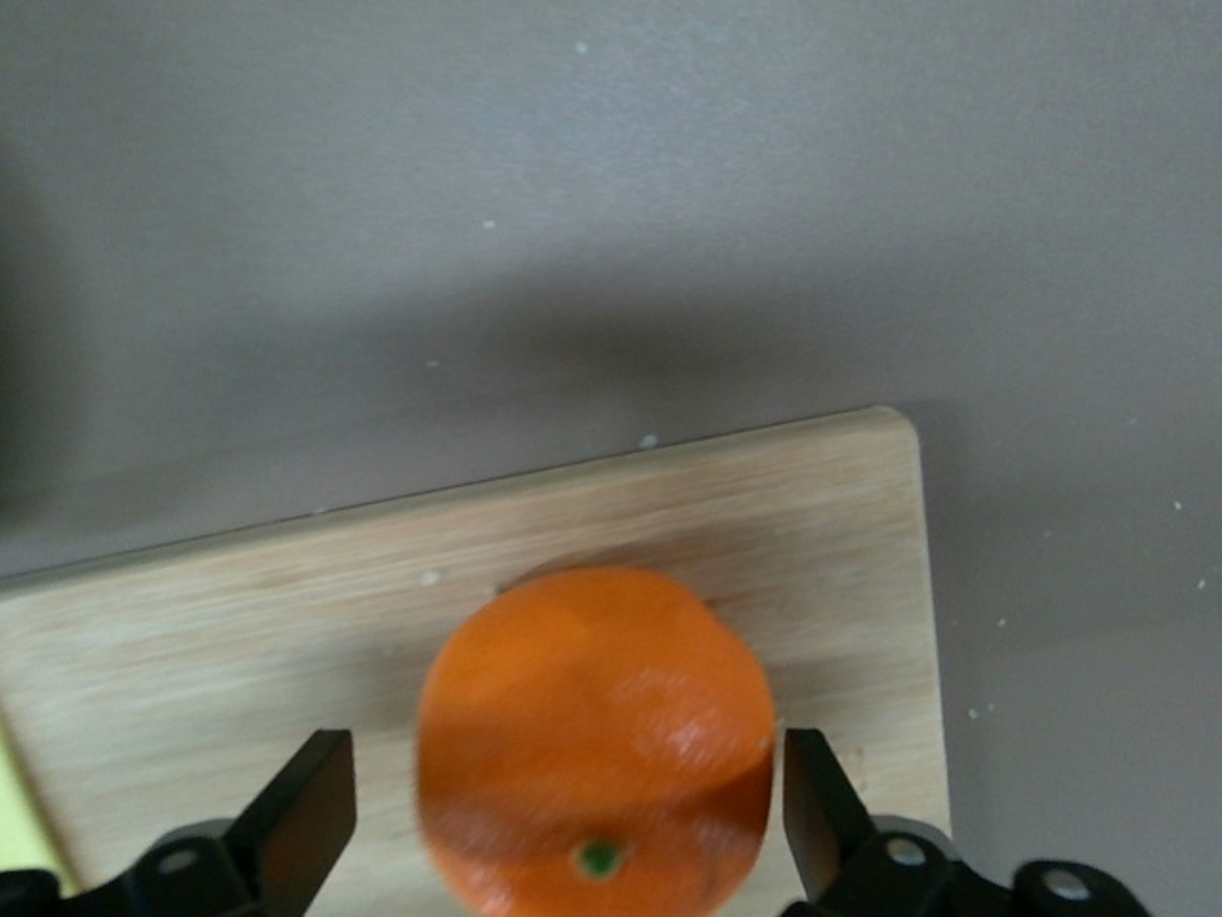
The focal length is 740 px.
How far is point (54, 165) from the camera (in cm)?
16.0
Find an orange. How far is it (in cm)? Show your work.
Pixel: (596, 746)
Opposite edges: (419, 742), (772, 742)
Size in pixels = 772 - 419 = 353 px
Physical size ≈ 6.5 cm
Depth = focal length × physical size / size in pixels = 740 × 6.5 / 353 = 13.6 cm
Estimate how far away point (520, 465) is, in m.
0.181
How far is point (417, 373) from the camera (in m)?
0.174
